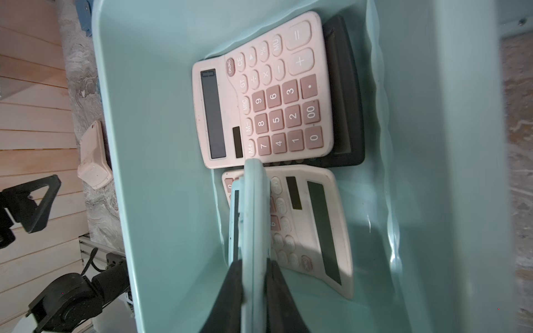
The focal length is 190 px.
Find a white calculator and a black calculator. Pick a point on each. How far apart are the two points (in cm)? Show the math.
White calculator: at (314, 230), depth ≈ 16.7 cm
Black calculator: at (346, 86), depth ≈ 15.8 cm
Difference in the image plane ≈ 12.0 cm
Depth difference = 16.7 - 15.8 = 0.9 cm
Total distance = √(difference in the image plane² + depth difference²) = √(12.0² + 0.9²) = 12.0 cm
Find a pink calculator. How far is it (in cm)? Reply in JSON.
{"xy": [259, 95], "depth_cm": 18.9}
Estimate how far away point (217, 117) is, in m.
0.215
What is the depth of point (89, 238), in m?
0.582
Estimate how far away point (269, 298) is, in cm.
6.8
